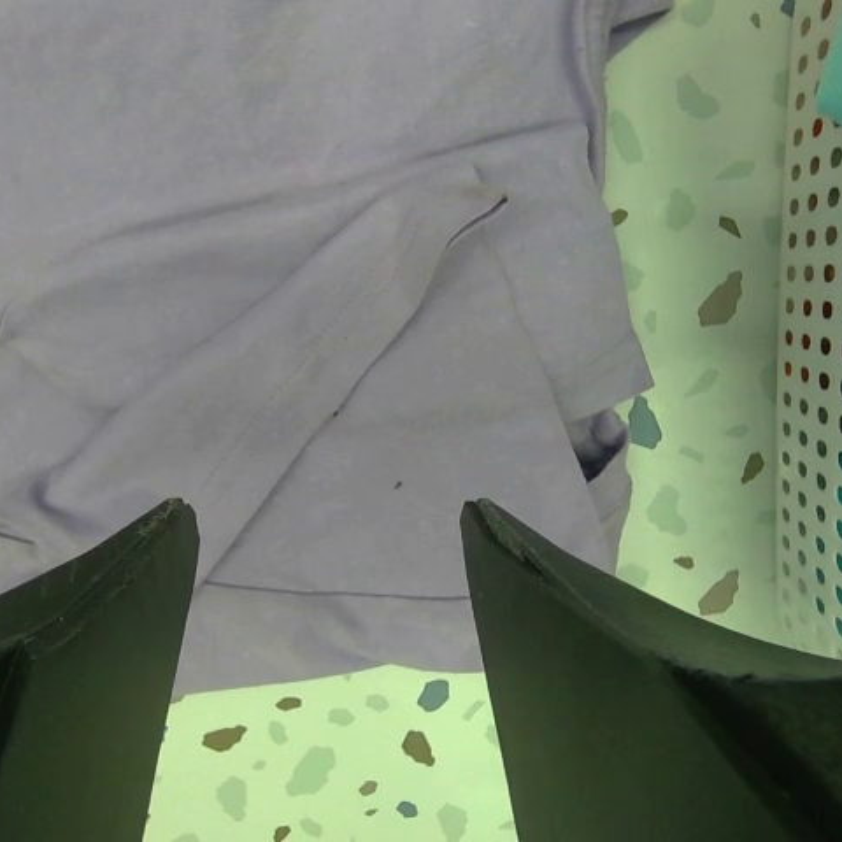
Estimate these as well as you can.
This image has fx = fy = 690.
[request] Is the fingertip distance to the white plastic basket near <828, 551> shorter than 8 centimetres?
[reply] no
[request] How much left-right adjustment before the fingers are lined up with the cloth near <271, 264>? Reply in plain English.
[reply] For the cloth near <271, 264>: 2.1 centimetres left.
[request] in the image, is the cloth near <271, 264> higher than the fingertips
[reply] Yes.
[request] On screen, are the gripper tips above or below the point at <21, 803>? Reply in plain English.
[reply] In the picture, the gripper tips are above the point at <21, 803>.
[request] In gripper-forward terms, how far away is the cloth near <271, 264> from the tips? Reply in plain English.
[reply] 12.3 centimetres forward.
